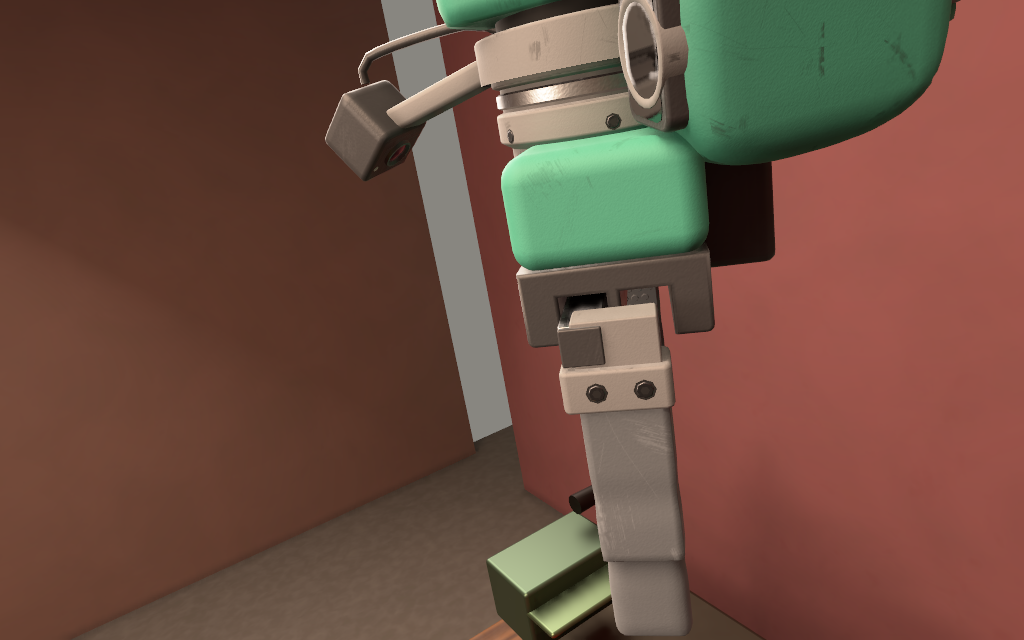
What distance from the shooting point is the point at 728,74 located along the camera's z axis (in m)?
0.128

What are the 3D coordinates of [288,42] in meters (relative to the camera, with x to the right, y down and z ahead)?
(-0.880, -1.092, 2.523)

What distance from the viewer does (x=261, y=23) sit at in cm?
246.1

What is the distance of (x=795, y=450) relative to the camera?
5.072ft

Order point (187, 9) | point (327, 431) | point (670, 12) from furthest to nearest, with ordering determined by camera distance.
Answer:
point (327, 431) > point (187, 9) > point (670, 12)

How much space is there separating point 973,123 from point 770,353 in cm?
63.8

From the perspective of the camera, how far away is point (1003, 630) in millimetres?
1251

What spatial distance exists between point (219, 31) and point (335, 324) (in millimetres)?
1210

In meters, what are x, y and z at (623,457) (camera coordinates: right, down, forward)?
(0.027, 0.033, 0.154)

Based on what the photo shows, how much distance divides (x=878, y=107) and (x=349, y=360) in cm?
283.6

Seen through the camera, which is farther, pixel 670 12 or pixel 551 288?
pixel 551 288

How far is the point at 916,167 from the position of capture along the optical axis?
3.730 feet

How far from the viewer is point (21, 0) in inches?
81.64

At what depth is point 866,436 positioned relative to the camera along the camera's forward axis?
1.376 m

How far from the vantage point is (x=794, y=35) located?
12.7 centimetres

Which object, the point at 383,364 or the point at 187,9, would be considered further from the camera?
the point at 383,364

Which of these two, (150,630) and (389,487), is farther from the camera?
(389,487)

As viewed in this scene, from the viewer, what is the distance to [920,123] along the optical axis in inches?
43.74

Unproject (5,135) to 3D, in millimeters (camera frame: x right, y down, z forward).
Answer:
(-1661, -605, 2102)

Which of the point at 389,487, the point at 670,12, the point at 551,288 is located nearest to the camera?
the point at 670,12

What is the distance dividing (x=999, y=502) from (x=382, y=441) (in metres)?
2.366

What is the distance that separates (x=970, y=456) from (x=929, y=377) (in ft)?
0.530

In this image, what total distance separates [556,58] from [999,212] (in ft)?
3.927
